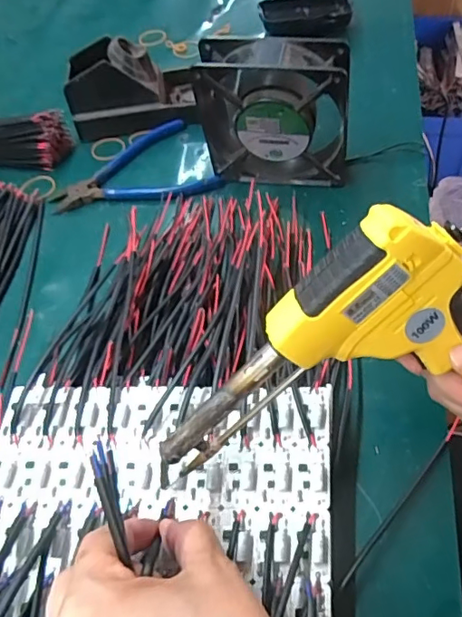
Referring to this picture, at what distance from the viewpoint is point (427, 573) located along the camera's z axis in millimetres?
277

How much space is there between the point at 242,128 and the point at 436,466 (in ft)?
0.96

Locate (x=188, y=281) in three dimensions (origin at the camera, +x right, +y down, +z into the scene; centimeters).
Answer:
(-2.6, -2.2, 38.9)

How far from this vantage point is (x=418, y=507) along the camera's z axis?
297 mm

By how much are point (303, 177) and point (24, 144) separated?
26.8 cm

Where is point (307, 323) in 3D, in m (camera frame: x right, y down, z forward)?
(0.035, 0.006, 0.218)

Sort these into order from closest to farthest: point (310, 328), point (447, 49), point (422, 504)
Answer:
point (310, 328) < point (422, 504) < point (447, 49)

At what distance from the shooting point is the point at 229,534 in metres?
0.28

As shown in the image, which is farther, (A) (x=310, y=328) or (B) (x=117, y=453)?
(B) (x=117, y=453)

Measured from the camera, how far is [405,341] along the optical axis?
229mm

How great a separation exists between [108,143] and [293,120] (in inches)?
8.67

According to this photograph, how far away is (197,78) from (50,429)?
26.7cm

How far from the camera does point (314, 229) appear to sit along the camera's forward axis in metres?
0.43

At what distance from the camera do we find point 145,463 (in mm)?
304

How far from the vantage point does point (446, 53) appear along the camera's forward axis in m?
1.44

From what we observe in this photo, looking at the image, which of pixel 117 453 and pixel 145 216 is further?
pixel 145 216

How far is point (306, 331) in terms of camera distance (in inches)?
8.62

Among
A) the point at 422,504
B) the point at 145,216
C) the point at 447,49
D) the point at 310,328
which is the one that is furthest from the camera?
the point at 447,49

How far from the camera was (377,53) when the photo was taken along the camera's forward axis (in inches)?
21.95

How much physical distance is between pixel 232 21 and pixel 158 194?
1.067 feet

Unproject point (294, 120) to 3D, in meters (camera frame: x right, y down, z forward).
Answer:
(0.055, -0.151, 0.398)

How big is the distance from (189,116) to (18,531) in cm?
39.9
